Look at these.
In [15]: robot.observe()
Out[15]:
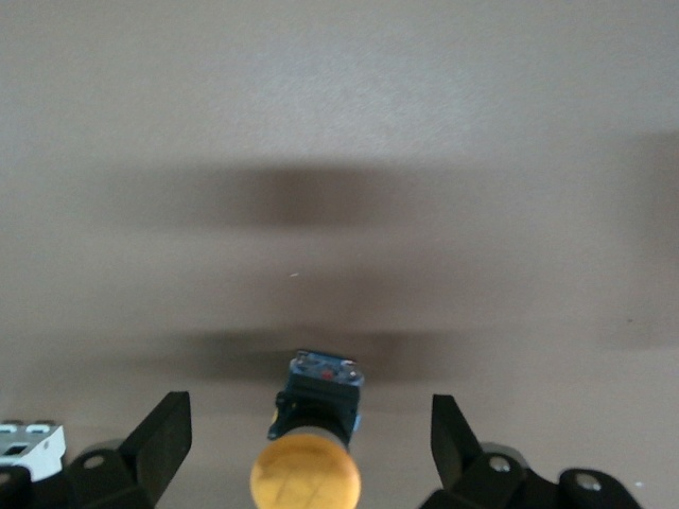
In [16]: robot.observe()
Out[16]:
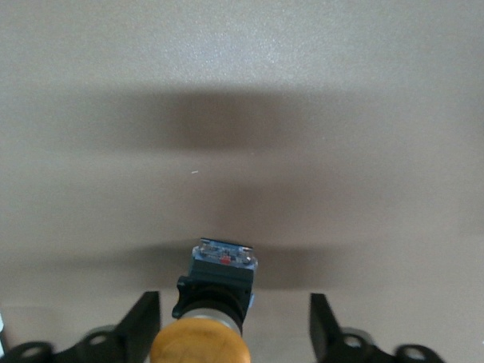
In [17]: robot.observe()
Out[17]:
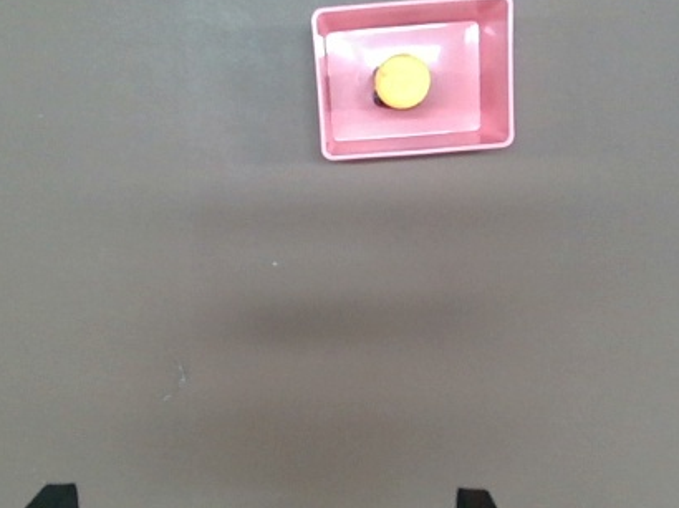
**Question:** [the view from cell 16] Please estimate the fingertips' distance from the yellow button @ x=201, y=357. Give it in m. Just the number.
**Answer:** 0.051

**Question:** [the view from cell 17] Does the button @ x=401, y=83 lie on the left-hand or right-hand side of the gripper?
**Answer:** right

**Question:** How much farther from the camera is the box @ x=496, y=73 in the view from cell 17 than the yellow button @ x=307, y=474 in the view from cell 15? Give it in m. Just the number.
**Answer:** 0.353

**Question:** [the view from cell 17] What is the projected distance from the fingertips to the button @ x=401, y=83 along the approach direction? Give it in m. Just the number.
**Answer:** 0.311

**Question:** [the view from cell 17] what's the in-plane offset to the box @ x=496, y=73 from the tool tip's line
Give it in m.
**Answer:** right 0.153 and up 0.174

